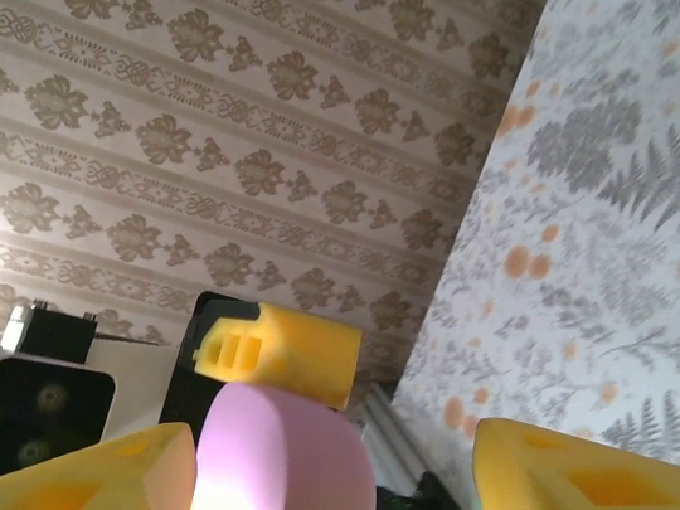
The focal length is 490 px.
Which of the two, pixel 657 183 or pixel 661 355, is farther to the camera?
pixel 657 183

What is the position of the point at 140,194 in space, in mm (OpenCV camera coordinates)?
(-272, -82, 661)

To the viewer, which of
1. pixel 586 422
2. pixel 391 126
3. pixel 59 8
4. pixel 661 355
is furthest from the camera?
pixel 391 126

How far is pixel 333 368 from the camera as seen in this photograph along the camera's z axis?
13.7 centimetres

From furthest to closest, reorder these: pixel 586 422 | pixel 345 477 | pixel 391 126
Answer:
pixel 391 126, pixel 586 422, pixel 345 477

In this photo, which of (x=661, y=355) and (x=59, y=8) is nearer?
(x=661, y=355)

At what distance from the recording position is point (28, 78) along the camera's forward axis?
59.2cm

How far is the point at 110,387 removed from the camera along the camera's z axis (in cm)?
16.8

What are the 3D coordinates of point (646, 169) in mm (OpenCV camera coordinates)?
(286, -80, 461)

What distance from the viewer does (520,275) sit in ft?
1.889

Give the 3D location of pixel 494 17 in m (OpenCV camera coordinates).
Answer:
(0.233, -0.360, 0.743)

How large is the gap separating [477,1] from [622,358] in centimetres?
55.8

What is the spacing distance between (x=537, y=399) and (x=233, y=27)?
1.913ft

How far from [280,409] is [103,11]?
0.663 m

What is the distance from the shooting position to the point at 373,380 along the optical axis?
829mm

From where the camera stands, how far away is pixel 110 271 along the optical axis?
26.48 inches

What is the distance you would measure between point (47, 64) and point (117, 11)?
0.358ft

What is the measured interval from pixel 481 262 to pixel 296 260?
269mm

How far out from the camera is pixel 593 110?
54.2 cm

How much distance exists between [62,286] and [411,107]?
0.559 m

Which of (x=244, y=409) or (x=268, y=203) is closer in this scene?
(x=244, y=409)

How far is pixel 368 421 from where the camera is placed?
2.624 ft

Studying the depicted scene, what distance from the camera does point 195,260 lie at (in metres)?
0.703
